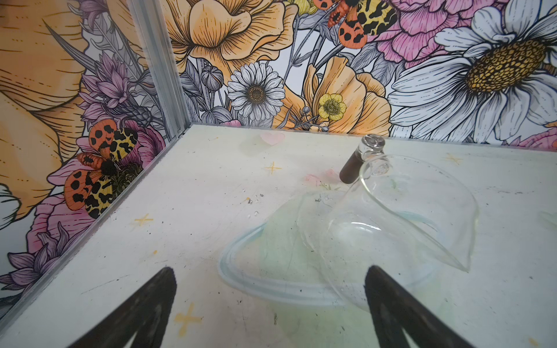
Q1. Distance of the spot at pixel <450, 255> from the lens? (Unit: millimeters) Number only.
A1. 220

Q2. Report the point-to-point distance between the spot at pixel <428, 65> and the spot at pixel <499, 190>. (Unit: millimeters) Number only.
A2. 223

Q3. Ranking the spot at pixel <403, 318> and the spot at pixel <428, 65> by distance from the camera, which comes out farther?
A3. spot at pixel <428, 65>

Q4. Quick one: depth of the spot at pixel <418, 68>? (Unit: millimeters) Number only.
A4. 362

